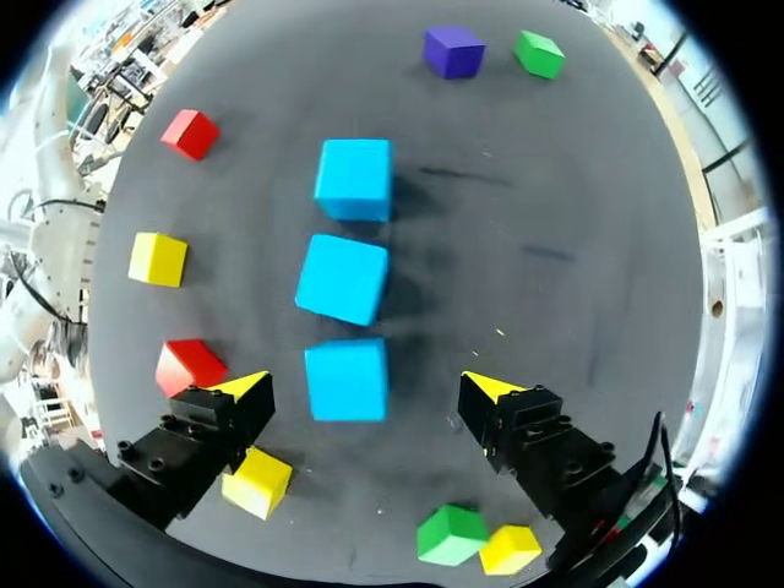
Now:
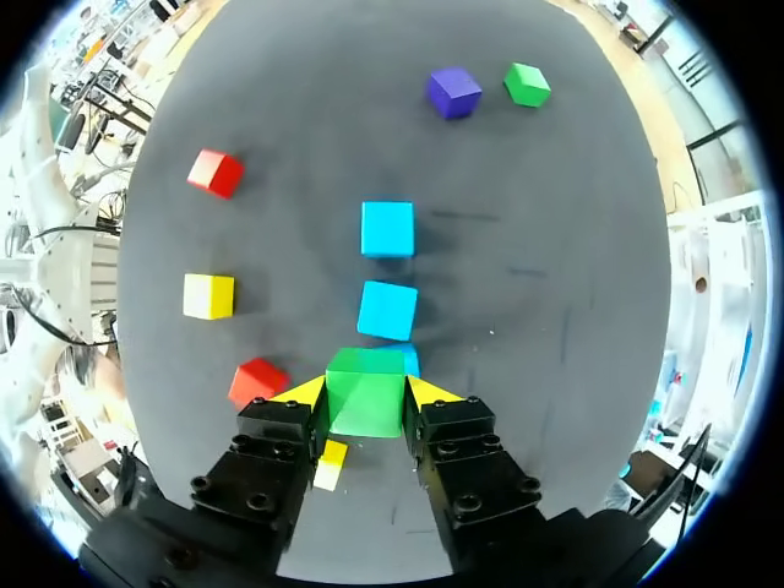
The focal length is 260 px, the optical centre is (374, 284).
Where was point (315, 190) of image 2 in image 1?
[285, 147]
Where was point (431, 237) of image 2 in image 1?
[418, 196]
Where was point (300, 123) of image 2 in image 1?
[284, 85]
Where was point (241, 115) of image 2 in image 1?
[230, 84]
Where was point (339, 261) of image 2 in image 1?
[299, 224]
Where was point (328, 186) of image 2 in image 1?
[300, 142]
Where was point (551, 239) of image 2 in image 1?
[574, 217]
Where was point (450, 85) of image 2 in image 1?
[445, 41]
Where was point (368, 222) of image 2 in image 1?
[328, 162]
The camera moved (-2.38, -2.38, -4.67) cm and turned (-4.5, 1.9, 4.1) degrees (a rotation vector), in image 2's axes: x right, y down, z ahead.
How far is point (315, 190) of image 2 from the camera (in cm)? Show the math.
Match in image 1: (285, 147)
Lens distortion: too large to triangulate
Estimated depth ≈ 17.6 cm
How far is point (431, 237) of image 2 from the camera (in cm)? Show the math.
Match in image 1: (418, 196)
Lens distortion: small
Without the rotation = (418, 196) rotated by (4.5, -1.9, -4.1) degrees = (403, 170)
Disparity in y = 170 − 237 = -67 px
Pixels from centre = 170 − 284 = -114 px
Depth = (focal length × move down − pixels from centre × move ahead) / disparity = (260 × (-2.38) − (-114) × (-4.67)) / (-67) = (-618.8 − 532.38) / (-67) = -1151.18 / (-67) = 17.2 cm
